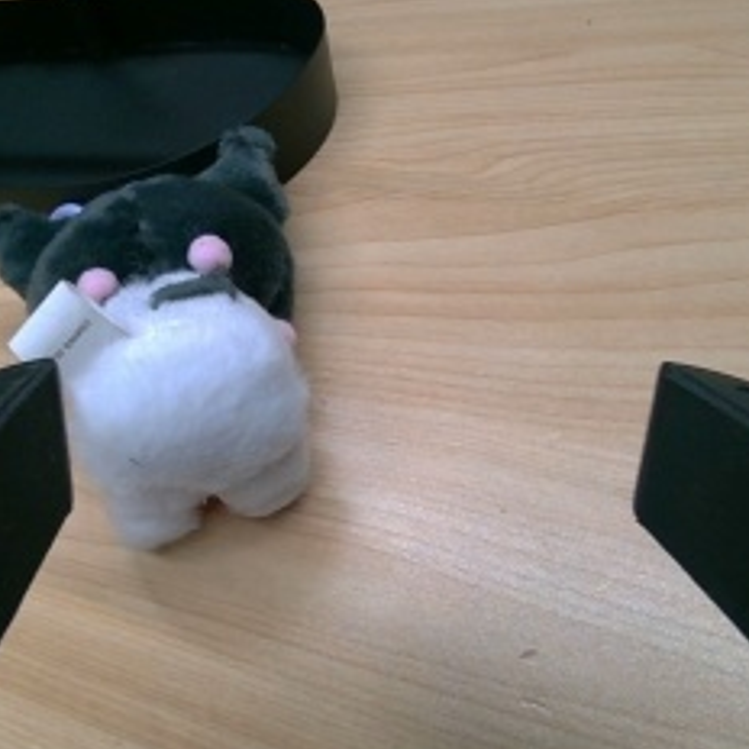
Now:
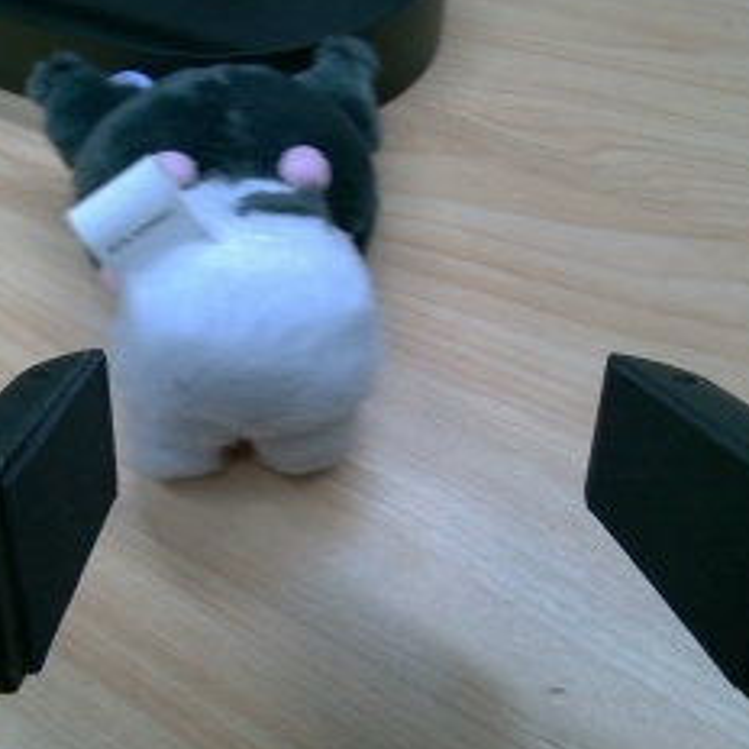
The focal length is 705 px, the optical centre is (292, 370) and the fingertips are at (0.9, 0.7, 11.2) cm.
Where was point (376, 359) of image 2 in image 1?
[304, 399]
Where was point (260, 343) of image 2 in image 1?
[189, 410]
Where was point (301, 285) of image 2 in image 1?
[213, 353]
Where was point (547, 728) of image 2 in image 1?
[524, 688]
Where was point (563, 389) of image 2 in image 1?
[493, 383]
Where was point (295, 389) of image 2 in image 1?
[231, 441]
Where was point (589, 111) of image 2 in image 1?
[478, 130]
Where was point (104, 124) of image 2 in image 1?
[42, 258]
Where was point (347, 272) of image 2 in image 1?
[252, 333]
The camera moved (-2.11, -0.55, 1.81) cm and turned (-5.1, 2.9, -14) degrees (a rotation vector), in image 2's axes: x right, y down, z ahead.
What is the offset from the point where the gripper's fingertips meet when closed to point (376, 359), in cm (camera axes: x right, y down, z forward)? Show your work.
In image 1: (304, 399)
Lens distortion: small
Without the rotation = (304, 399) rotated by (5.1, -2.9, 14) degrees = (269, 335)
Shift in x = 269 − 376 = -107 px
Pixels from centre = 269 − 292 = -23 px
Depth = (focal length × move right − pixels from centre × move ahead) ÷ shift = (705 × (-2.11) − (-23) × 1.81) ÷ (-107) = (-1487.55 − (-41.63)) ÷ (-107) = -1445.92 ÷ (-107) = 13.5 cm
Right of the camera = (x − centre x) × depth ÷ focal length = (376 − 292) × 13.5 ÷ 705 = 1.6 cm
Down from the camera = (y − centre y) × depth ÷ focal length = (359 − 370) × 13.5 ÷ 705 = -0.2 cm
From the fingertips = (right, down, depth) − fingertips = (1.6, -0.2, 13.5) − (0.9, 0.7, 11.2) = (0.7, -0.9, 2.3) cm
Between the fingers? no
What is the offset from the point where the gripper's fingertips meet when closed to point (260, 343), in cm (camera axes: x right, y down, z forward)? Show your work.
In image 1: (189, 410)
Lens distortion: small
Without the rotation = (189, 410) rotated by (5.1, -2.9, 14) degrees = (153, 317)
Shift in x = 153 − 260 = -107 px
Pixels from centre = 153 − 292 = -139 px
Depth = (focal length × move right − pixels from centre × move ahead) ÷ shift = (705 × (-2.11) − (-139) × 1.81) ÷ (-107) = (-1487.55 − (-251.59)) ÷ (-107) = -1235.96 ÷ (-107) = 11.6 cm
Right of the camera = (x − centre x) × depth ÷ focal length = (260 − 292) × 11.6 ÷ 705 = -0.5 cm
Down from the camera = (y − centre y) × depth ÷ focal length = (343 − 370) × 11.6 ÷ 705 = -0.4 cm
From the fingertips = (right, down, depth) − fingertips = (-0.5, -0.4, 11.6) − (0.9, 0.7, 11.2) = (-1.4, -1.1, 0.4) cm
Between the fingers? maybe
